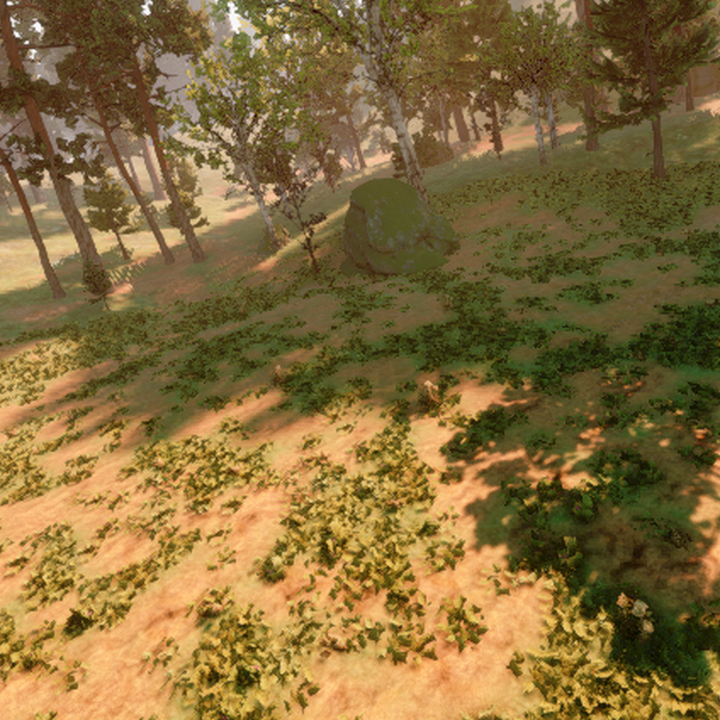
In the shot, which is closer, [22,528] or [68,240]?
[22,528]

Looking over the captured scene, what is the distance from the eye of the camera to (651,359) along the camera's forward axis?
17356 millimetres

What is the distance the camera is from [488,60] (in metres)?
33.3

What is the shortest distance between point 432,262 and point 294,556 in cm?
2140

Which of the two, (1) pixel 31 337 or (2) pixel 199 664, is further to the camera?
(1) pixel 31 337

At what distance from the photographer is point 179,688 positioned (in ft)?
35.3

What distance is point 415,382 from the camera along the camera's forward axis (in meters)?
18.6

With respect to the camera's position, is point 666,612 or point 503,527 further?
point 503,527

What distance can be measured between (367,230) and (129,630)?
25089 mm

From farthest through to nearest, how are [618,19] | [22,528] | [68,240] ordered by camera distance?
[68,240]
[618,19]
[22,528]

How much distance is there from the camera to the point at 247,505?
49.4ft

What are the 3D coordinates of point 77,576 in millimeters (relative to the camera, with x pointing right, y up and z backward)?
(-6892, -5193, -14046)

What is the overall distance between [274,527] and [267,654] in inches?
136

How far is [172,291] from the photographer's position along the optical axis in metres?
40.1

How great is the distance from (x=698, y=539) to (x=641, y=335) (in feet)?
31.6

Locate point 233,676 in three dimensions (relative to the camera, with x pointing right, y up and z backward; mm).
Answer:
(-2290, -5694, -10627)

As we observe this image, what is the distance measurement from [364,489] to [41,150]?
36474 mm

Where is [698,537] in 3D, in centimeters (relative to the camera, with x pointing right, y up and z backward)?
(657, -337, -1082)

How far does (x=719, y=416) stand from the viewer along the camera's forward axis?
45.6ft

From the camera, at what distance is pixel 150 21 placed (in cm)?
3606

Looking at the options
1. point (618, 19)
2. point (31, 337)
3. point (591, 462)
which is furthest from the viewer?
point (31, 337)

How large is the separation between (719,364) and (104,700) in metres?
17.4

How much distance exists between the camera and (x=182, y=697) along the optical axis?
417 inches
